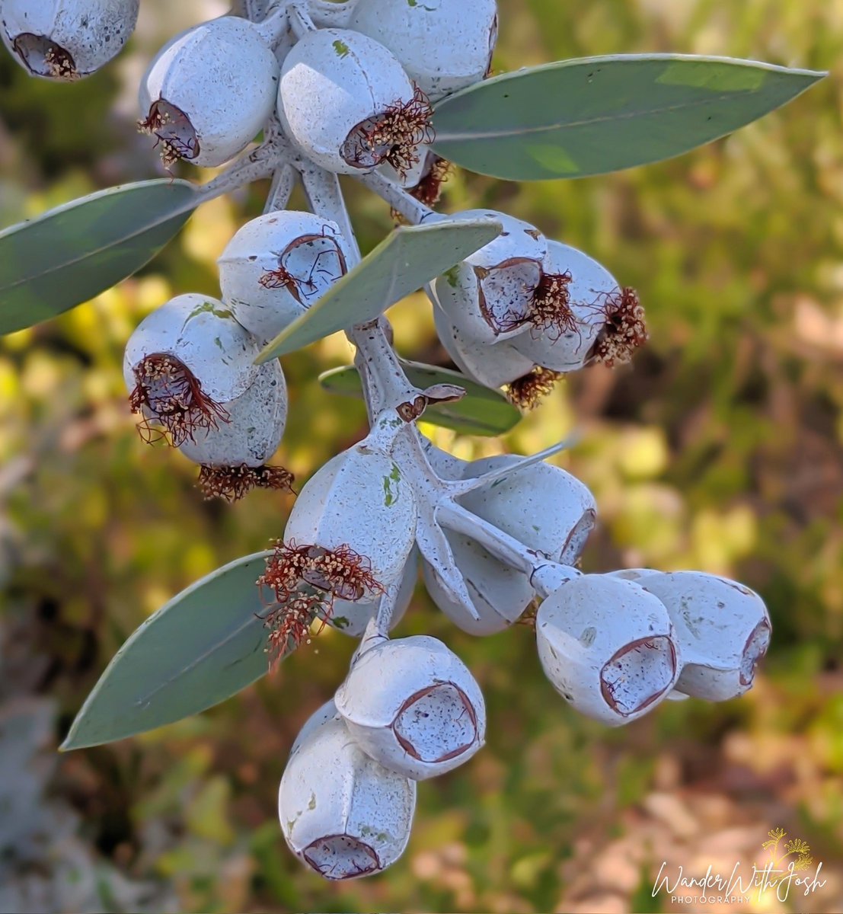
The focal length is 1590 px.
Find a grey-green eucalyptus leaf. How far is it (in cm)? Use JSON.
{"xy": [606, 111], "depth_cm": 30.1}
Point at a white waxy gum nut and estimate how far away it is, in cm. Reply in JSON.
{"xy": [342, 804], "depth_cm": 27.2}
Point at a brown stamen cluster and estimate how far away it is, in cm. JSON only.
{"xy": [318, 576], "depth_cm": 26.8}
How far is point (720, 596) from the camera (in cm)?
29.1
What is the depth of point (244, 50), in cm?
27.2
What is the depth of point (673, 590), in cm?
29.0
